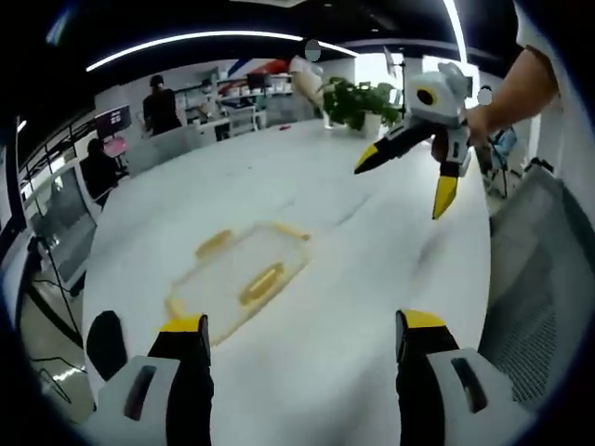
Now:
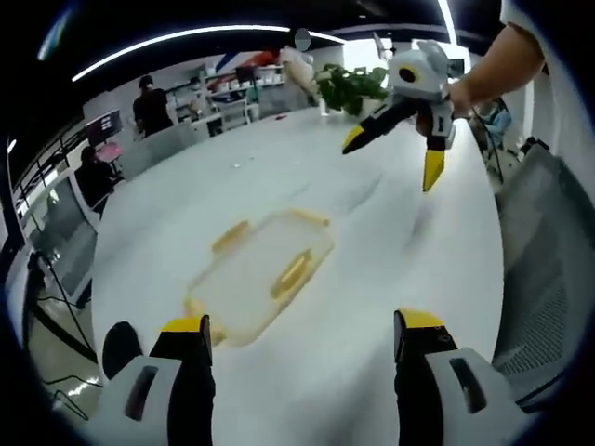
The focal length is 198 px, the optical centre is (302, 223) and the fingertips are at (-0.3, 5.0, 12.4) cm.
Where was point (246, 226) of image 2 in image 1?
[229, 235]
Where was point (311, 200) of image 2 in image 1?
[297, 214]
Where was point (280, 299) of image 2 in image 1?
[249, 307]
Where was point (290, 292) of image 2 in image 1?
[260, 300]
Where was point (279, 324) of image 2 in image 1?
[247, 330]
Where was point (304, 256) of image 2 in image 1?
[275, 269]
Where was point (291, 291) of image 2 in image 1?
[261, 300]
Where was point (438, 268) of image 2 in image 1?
[418, 290]
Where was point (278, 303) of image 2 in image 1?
[247, 310]
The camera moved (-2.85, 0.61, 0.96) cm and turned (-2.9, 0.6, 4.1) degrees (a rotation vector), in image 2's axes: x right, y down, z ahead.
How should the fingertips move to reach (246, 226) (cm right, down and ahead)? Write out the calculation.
In image 1: (229, 235)
Lens distortion: too large to triangulate
Estimated depth ≈ 24.4 cm
Right of the camera = (x - centre x) * depth / focal length = (246 - 302) * 24.4 / 198 = -6.9 cm
Down from the camera = (y - centre y) * depth / focal length = (226 - 223) * 24.4 / 198 = 0.4 cm
Offset = (right, down, depth) - fingertips = (-6.9, 0.4, 24.4) - (-0.3, 5.0, 12.4) = (-6.6, -4.6, 12.0) cm
Would closing now pinch that exact spot? no
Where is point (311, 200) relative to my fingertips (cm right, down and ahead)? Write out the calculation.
In image 1: (297, 214)
Lens distortion: small
Without the rotation = (297, 214) rotated by (2.9, -0.6, -4.1) degrees = (294, 204)
Shift in x = 294 - 311 = -17 px
Pixels from centre = 294 - 302 = -8 px
Depth = (focal length * move right - pixels from centre * move ahead) / shift = (198 * (-2.85) - (-8) * 0.96) / (-17) = (-564.3 - (-7.68)) / (-17) = -556.62 / (-17) = 32.7 cm
Right of the camera ≈ 1.6 cm
Down from the camera ≈ -3.9 cm
Offset = (right, down, depth) - fingertips = (1.6, -3.9, 32.7) - (-0.3, 5.0, 12.4) = (1.9, -8.9, 20.3) cm
Would closing now pinch that exact spot? no
